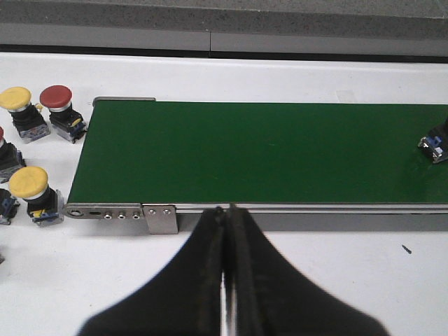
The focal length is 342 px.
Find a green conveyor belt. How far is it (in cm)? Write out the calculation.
Location: (266, 150)
Opposite edges: (82, 151), (419, 152)
Size in the image = sqrt((419 - 82)^2 + (152 - 151)^2) = 337 px
Physical size ≈ 39.3 cm
Depth = focal length * physical size / size in the image = 342 * 39.3 / 337 = 39.9 cm
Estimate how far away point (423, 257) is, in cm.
40.6
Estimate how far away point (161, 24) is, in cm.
54.7
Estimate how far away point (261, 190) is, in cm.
37.1
